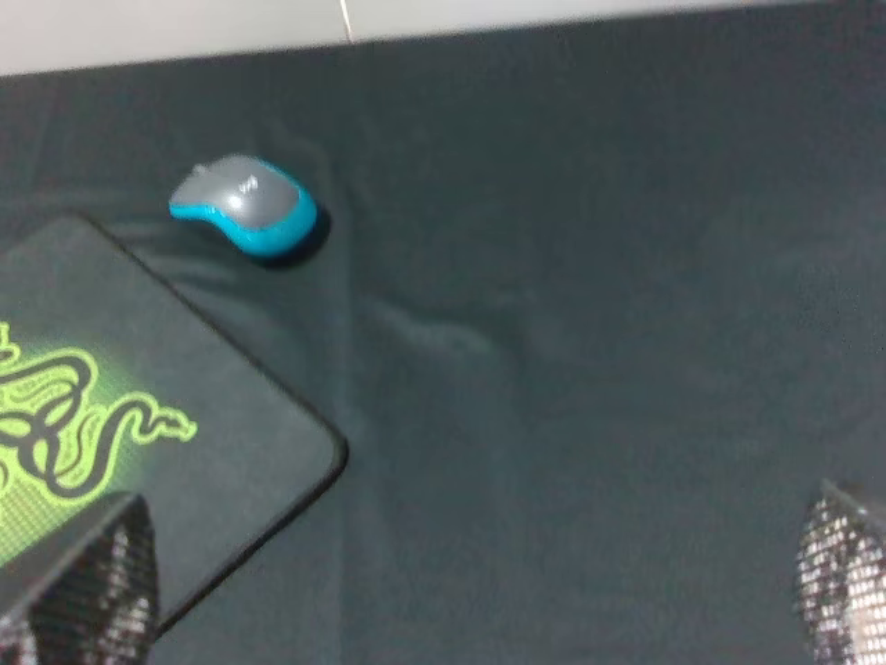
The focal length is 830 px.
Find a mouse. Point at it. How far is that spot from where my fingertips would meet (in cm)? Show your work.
Where the fingertips would meet: at (472, 551), depth ≈ 12.0 cm
Mouse: at (254, 201), depth ≈ 46.5 cm
Ahead = object depth − fingertip depth = 46.5 − 12.0 = 34.5 cm
Right of the fingertips ≈ -10.8 cm
Down from the fingertips ≈ -10.6 cm
Distance = √(ahead² + right² + down²) = √(34.5² + (-10.8)² + (-10.6)²) = 37.7 cm
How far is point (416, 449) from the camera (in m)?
0.400
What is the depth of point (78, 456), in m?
0.417
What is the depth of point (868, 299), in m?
0.428
